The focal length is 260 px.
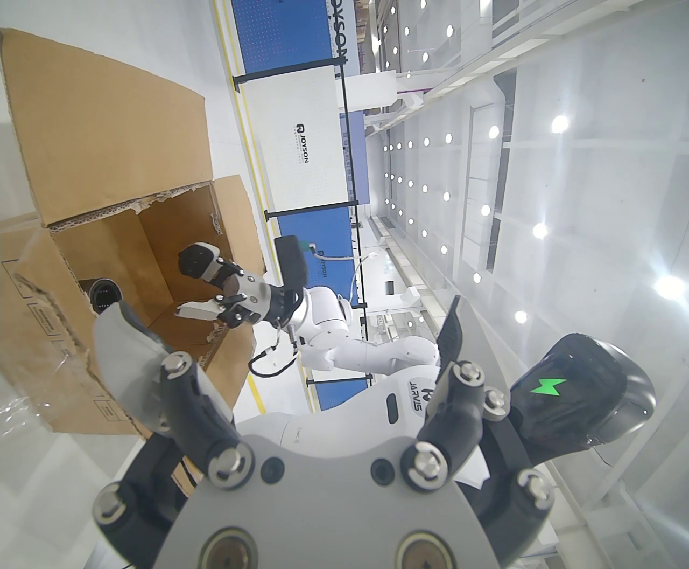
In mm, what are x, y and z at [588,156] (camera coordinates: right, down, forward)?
(3982, -2038, 3655)

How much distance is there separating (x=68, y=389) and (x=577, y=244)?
18.920 ft

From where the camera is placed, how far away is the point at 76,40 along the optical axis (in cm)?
87.9

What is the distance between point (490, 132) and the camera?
5291 mm

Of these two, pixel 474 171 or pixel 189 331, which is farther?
pixel 474 171

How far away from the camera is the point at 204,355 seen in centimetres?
38.0

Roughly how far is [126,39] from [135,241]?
5.005ft

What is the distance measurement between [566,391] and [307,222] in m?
2.961

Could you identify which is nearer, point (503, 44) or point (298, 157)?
point (298, 157)

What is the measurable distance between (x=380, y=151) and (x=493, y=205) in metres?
4.017

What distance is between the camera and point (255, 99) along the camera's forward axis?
2.555 metres

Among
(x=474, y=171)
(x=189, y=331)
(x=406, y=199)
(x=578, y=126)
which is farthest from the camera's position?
(x=406, y=199)

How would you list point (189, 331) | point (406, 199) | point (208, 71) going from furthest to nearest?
point (406, 199)
point (208, 71)
point (189, 331)

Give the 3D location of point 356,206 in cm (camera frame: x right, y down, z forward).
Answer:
(31.9, -97.7, 304.0)

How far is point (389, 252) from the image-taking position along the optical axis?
8.284 m

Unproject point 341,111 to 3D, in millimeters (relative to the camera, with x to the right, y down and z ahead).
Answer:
(121, -1868, 2669)

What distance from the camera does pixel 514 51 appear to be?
12.670 feet

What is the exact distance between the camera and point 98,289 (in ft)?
0.961

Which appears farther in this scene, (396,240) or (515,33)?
(396,240)

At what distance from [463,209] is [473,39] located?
10.974ft

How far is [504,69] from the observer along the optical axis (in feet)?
14.624

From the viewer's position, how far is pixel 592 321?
12.881 feet

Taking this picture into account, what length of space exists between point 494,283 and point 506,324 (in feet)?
3.000
